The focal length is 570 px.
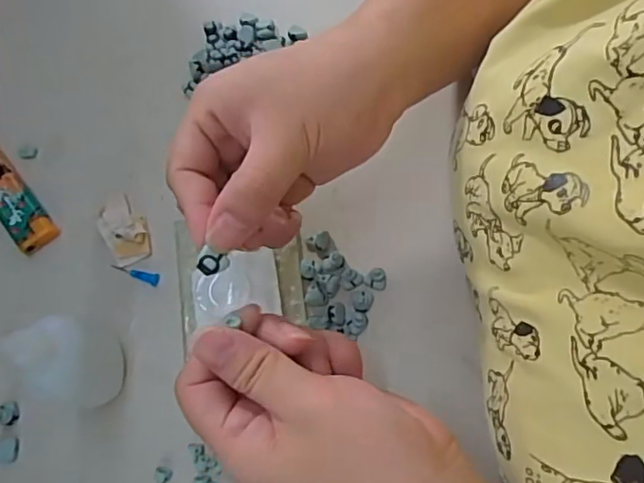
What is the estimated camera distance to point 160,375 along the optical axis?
12.66 inches

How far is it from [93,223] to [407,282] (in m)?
0.190

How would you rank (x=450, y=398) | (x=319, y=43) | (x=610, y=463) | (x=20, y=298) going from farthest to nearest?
1. (x=20, y=298)
2. (x=450, y=398)
3. (x=319, y=43)
4. (x=610, y=463)

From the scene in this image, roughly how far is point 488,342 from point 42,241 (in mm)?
260

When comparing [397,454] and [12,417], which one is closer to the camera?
[397,454]

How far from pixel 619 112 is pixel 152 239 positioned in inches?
10.05

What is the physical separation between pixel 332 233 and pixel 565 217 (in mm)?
155

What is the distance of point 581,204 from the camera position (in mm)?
202

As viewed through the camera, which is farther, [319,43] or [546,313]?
[319,43]

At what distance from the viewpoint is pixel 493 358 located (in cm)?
25.4

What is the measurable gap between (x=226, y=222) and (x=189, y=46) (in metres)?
0.202

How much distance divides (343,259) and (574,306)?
14.5cm

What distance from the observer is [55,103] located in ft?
1.261

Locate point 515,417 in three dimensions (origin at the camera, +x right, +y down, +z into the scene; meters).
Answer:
(0.080, 0.073, 0.234)

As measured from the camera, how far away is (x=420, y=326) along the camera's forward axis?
0.319 meters

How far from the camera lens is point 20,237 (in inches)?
13.50

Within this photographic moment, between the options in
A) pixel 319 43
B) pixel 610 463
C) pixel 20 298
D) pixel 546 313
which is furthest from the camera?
pixel 20 298

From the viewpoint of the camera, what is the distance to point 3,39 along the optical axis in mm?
403

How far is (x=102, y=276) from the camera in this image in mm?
342

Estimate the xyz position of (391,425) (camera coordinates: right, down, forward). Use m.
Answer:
(0.025, 0.067, 0.208)

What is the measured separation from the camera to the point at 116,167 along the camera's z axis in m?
0.365

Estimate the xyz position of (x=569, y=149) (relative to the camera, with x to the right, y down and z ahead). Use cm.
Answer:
(9.3, -3.5, 21.2)
